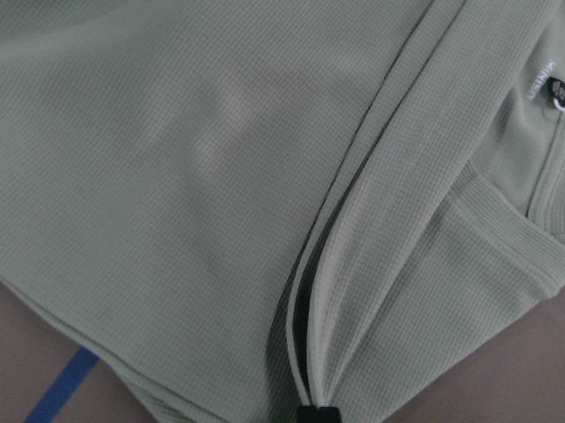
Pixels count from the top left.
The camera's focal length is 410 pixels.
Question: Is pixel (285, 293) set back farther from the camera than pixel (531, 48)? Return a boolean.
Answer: False

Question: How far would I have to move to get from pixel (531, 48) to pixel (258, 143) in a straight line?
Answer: ~15.1 cm.

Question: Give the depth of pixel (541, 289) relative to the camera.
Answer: ~19.7 cm.

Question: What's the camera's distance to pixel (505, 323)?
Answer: ~19.4 cm.

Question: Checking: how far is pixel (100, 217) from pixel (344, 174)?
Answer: ~11.4 cm.

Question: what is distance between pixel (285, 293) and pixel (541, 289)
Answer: ~12.5 cm.

